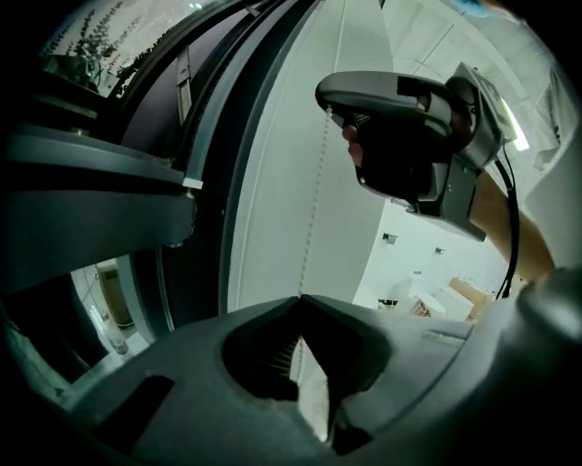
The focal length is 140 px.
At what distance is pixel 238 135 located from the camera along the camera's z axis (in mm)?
161

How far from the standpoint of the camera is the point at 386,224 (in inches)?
62.31

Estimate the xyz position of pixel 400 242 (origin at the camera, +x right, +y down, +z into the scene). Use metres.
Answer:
(1.436, 0.137, 1.560)

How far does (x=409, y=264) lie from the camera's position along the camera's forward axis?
153.7 cm

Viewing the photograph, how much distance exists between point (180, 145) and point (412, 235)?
2260 mm

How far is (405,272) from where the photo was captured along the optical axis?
1553mm

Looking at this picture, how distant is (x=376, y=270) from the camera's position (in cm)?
163.4

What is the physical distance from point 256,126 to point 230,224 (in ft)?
0.505

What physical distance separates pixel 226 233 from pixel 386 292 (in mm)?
2162

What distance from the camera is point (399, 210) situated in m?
1.543

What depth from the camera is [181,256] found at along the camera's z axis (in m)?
0.194

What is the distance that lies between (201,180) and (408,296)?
97.18 inches

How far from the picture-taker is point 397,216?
1550mm

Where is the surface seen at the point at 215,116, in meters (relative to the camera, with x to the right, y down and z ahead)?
(-0.102, -0.152, 0.133)

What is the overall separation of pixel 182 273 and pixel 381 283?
209.6cm

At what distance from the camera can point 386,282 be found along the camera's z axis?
5.290 feet

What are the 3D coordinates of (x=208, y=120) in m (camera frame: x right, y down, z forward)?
(-0.106, -0.141, 0.128)
